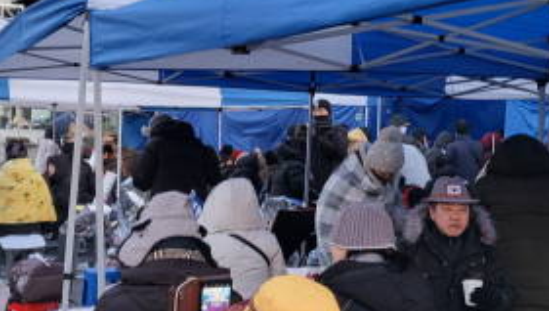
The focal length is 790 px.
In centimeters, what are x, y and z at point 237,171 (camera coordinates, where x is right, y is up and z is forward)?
(-40, -17, 842)

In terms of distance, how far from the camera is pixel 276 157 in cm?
876

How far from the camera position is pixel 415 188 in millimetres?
5360

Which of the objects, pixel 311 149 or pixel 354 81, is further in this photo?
pixel 311 149

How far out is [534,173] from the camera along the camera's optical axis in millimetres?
3776

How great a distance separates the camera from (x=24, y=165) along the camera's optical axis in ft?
25.3

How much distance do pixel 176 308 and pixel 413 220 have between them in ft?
6.30

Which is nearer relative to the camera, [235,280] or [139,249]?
[139,249]

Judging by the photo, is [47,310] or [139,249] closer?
[139,249]

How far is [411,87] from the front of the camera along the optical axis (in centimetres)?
657

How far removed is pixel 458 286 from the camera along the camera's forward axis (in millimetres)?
3620

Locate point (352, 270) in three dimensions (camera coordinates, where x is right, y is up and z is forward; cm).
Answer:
(28, -42, 288)

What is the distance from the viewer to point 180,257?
2.81 m

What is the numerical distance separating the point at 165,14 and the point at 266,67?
173cm

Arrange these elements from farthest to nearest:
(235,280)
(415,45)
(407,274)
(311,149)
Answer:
1. (311,149)
2. (415,45)
3. (235,280)
4. (407,274)

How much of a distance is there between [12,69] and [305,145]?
302 cm

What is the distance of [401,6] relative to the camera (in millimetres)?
2441

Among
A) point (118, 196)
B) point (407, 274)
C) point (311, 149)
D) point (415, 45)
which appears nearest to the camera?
point (407, 274)

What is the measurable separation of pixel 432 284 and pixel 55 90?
239 inches

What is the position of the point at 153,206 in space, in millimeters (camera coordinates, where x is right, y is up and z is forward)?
(-479, -200, 3087)

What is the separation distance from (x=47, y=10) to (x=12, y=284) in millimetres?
2319

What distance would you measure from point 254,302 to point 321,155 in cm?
584

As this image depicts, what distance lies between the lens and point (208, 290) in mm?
2120
